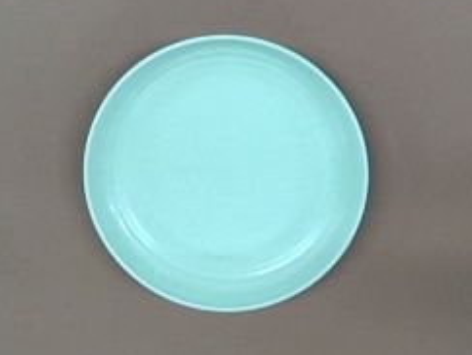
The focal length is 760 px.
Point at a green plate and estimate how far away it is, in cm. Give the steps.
Location: (225, 174)
Opposite edges: (82, 173), (369, 173)
Apparent size = 369 − 82 = 287 px
Physical size ≈ 19.9 cm
Depth = focal length × physical size ÷ apparent size = 760 × 19.9 ÷ 287 = 52.7 cm
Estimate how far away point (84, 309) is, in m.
0.57
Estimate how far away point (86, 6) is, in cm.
53.0
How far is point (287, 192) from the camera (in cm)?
54.7
